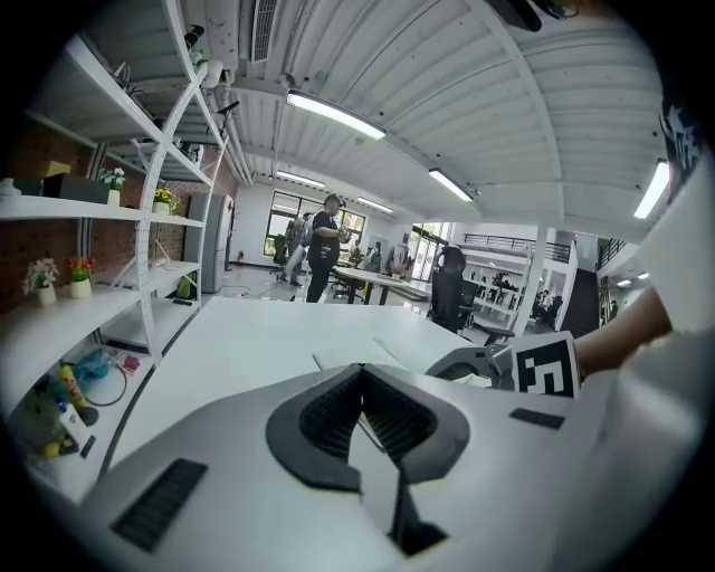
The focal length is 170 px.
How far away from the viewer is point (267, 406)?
67 millimetres

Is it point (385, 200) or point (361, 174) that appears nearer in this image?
point (361, 174)

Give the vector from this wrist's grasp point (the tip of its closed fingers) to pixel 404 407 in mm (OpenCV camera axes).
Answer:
(15, 8, -38)

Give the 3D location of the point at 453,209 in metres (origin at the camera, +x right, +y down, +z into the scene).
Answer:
(2.569, -2.065, 4.024)

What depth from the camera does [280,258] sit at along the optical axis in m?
4.350

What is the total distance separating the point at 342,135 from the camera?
87.11 inches

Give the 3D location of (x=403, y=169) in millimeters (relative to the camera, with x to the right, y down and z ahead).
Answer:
(888, -2281, 2877)

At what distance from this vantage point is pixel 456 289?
0.902m

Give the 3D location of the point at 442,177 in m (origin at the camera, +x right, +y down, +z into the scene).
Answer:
(1.318, -1.693, 2.213)

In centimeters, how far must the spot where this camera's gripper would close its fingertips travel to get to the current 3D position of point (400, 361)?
26.1

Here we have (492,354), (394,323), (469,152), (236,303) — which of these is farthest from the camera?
(469,152)

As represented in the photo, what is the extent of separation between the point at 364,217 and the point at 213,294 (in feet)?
13.415

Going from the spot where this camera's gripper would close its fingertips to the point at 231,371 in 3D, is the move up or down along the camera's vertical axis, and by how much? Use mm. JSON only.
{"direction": "down", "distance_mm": 83}

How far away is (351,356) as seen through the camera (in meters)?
0.334

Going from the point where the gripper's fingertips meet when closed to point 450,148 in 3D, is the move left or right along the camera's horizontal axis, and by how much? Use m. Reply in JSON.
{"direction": "right", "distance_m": 1.349}

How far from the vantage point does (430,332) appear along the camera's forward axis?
1.836 feet

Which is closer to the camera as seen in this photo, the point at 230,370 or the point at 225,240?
the point at 230,370

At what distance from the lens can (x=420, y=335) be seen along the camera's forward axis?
519 millimetres

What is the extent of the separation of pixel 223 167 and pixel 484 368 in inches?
186.29

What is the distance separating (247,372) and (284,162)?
4136mm

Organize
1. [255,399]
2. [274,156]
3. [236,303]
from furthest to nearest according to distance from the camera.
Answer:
[274,156], [236,303], [255,399]

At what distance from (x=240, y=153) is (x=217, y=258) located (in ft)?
6.888

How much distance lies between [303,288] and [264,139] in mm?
3233

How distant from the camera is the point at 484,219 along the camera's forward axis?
3.570 meters

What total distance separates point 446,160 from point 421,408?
3.340 metres

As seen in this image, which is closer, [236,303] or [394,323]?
[236,303]

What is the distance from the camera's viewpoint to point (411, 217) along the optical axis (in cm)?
465.3
